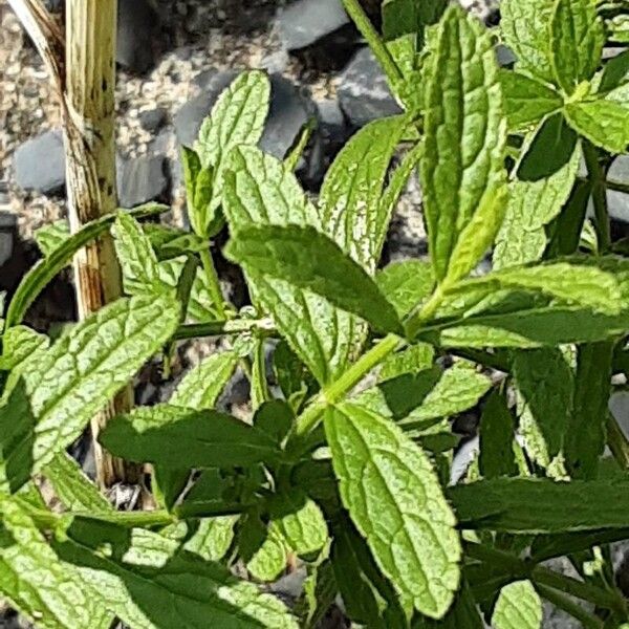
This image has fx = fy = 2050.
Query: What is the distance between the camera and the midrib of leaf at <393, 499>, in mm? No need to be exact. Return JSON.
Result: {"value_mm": 219}
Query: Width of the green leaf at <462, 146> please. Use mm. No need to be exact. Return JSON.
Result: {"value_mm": 8}
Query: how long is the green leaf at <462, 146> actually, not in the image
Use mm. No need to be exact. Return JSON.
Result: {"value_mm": 28}
